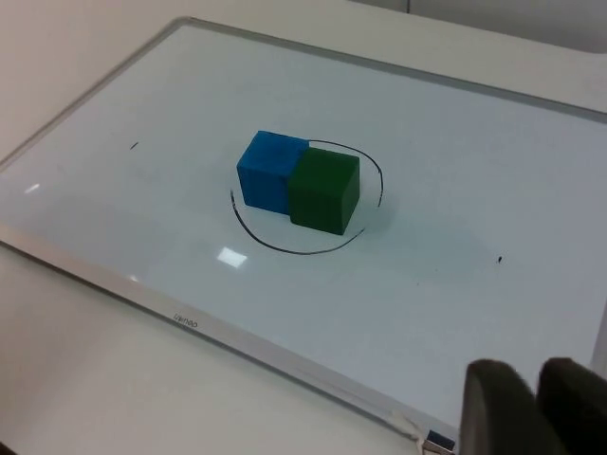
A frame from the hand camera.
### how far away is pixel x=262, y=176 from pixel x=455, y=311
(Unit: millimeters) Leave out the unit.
190

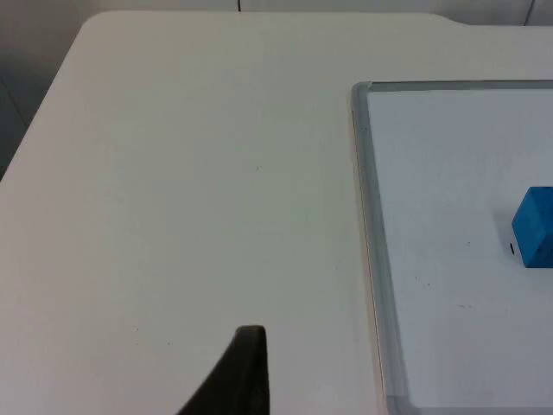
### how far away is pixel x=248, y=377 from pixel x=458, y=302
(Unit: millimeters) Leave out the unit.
360

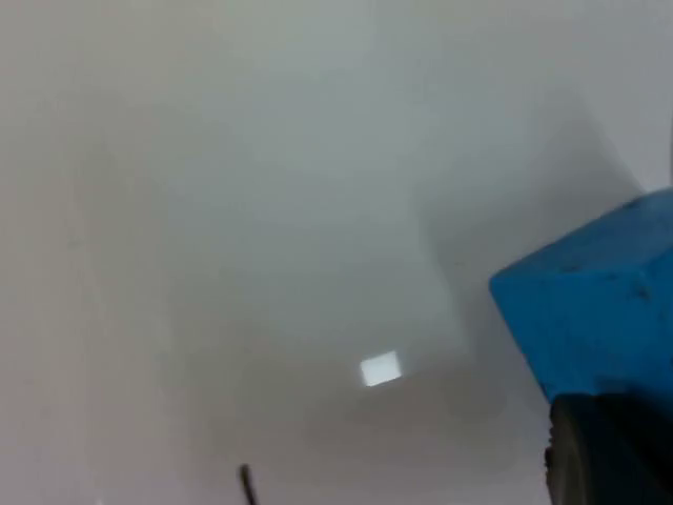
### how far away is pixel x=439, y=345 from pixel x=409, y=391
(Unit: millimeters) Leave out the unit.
12

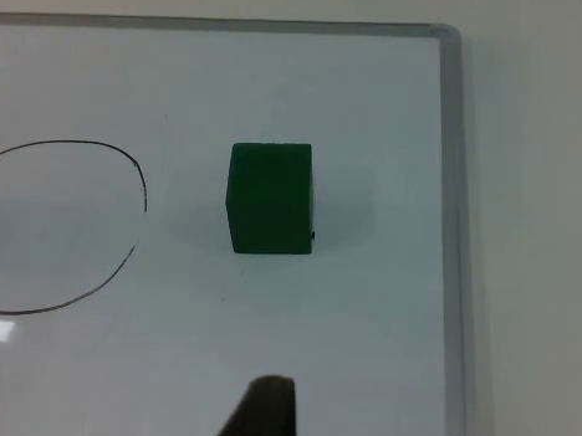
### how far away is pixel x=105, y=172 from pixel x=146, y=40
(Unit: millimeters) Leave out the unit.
146

